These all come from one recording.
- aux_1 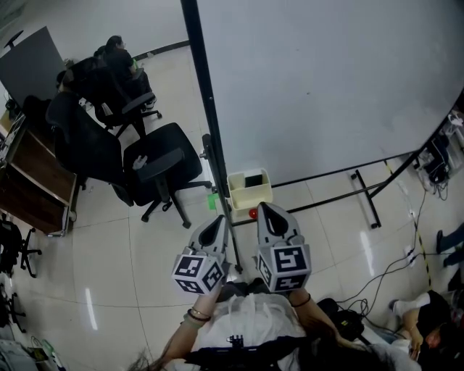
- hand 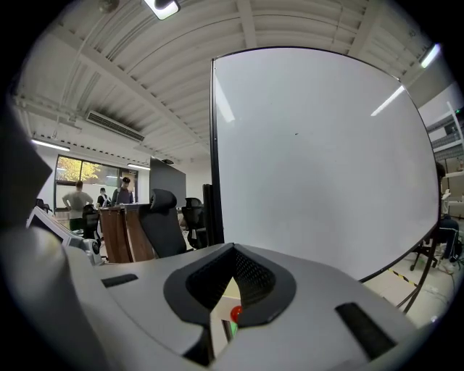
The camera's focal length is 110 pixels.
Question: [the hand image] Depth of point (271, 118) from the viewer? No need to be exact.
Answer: 10 inches

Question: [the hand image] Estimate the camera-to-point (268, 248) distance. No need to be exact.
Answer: 9 inches

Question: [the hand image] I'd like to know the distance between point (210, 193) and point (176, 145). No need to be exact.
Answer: 119 inches

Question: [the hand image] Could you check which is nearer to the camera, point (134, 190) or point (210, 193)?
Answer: point (210, 193)

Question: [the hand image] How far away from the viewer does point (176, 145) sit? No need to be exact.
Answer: 105 inches

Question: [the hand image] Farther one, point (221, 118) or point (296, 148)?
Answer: point (221, 118)

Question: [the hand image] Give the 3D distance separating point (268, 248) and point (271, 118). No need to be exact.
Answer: 12 inches

